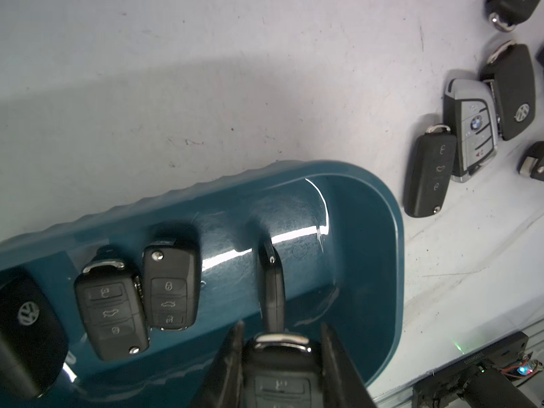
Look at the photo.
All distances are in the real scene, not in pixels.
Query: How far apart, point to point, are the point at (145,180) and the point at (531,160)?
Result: 320 mm or so.
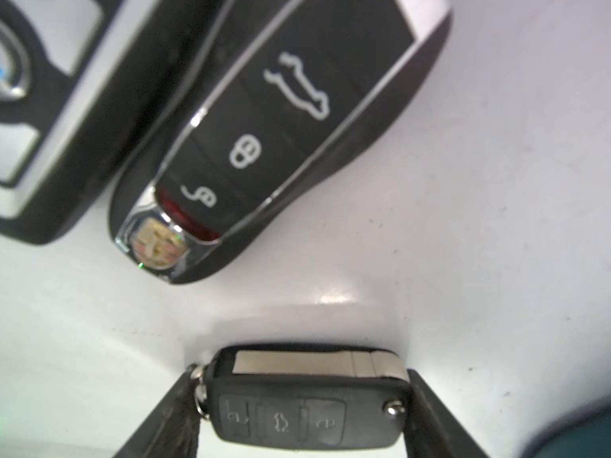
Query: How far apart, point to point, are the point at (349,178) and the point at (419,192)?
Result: 18 mm or so.
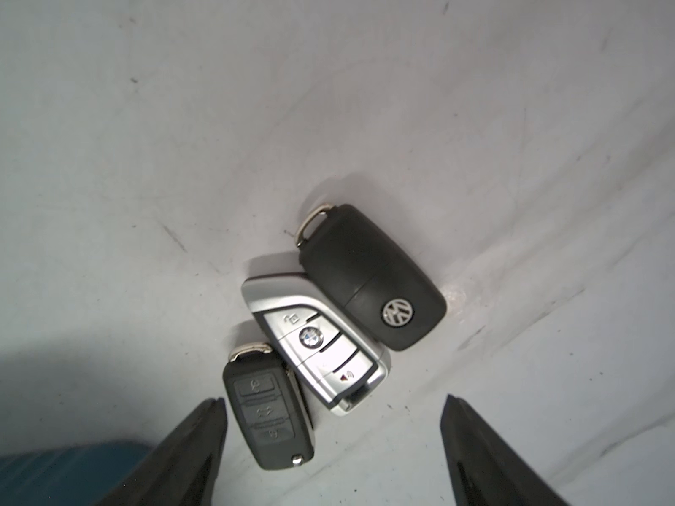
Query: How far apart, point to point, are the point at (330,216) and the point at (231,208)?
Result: 45 mm or so.
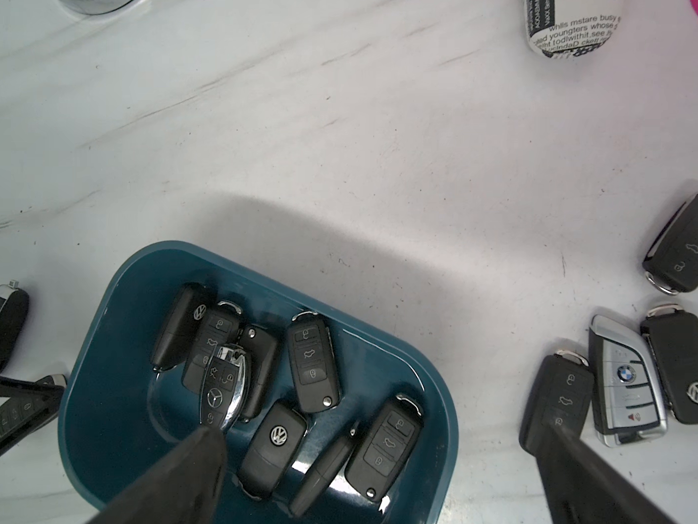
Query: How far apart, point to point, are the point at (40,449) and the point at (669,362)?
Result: 492 mm or so.
